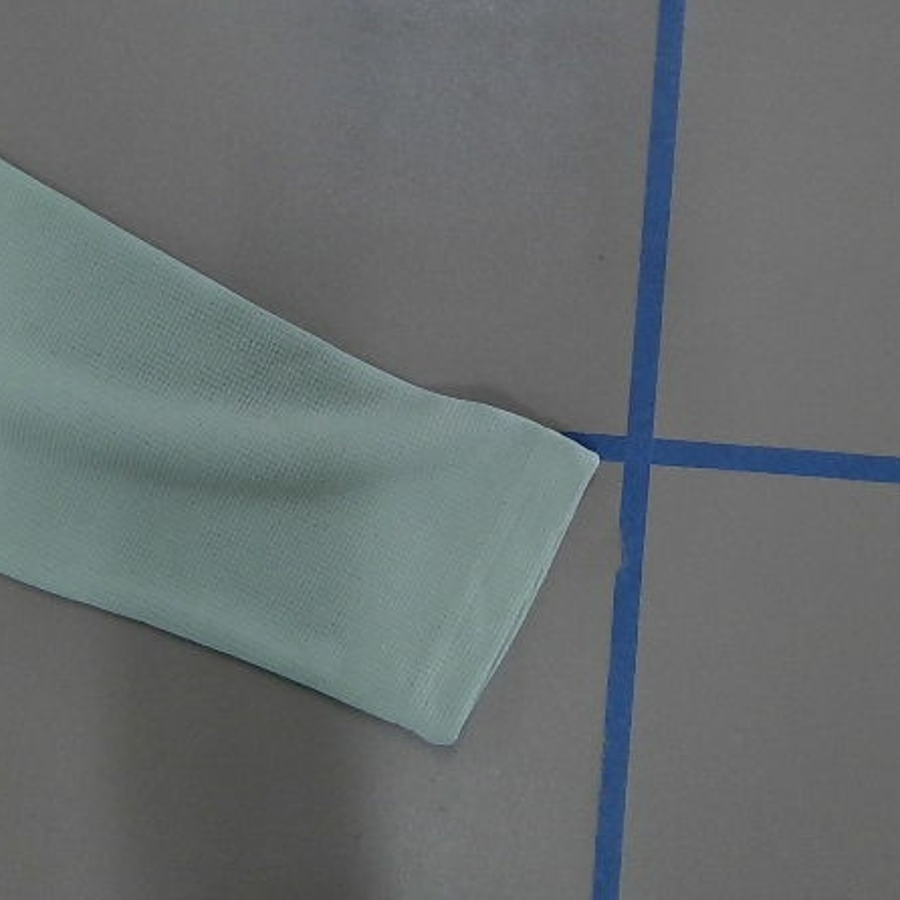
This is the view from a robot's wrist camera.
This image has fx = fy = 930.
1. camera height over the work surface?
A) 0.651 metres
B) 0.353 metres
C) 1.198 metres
B)
